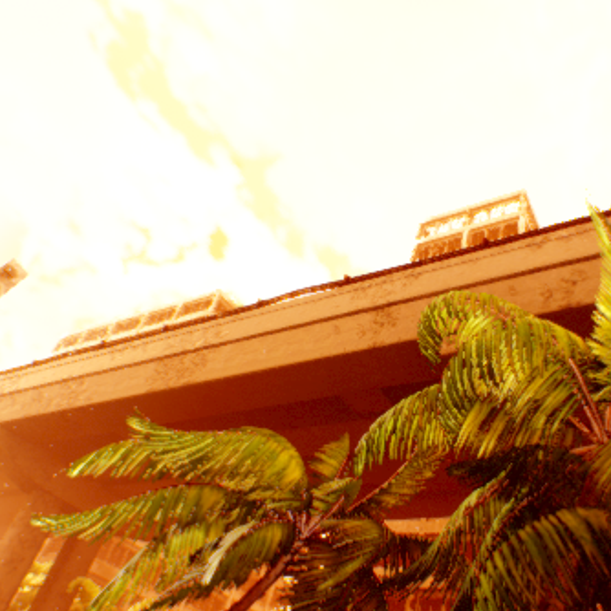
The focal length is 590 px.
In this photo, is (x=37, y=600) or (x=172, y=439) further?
(x=37, y=600)

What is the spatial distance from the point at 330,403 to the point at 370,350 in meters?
5.18

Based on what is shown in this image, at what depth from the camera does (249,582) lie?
59844 millimetres

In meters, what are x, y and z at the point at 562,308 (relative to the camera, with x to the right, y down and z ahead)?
(6.89, 0.07, 14.73)

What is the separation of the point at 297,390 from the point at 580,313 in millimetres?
10239

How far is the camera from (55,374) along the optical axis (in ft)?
94.7

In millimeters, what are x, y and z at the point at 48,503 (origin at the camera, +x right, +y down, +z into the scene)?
(-12188, 9778, 30539)

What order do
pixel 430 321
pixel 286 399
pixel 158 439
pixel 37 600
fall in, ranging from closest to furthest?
pixel 430 321 → pixel 158 439 → pixel 286 399 → pixel 37 600

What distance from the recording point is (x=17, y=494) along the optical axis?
37.0 metres

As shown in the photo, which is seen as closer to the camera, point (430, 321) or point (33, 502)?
point (430, 321)

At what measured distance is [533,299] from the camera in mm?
15431

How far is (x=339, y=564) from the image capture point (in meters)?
9.15

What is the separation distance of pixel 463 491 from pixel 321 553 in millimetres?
16191

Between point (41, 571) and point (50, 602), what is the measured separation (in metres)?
6.83

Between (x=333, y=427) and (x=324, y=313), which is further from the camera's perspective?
(x=333, y=427)

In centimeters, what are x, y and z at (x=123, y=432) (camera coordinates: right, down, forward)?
(-786, 577, 2764)

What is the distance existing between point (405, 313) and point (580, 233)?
5700 mm

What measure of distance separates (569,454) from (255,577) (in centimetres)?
5459

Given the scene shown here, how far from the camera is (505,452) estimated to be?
7.49 m

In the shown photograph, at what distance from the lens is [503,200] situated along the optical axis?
49.2 metres

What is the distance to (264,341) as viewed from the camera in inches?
840

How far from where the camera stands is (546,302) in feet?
49.6

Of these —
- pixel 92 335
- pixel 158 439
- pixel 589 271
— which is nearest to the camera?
pixel 158 439
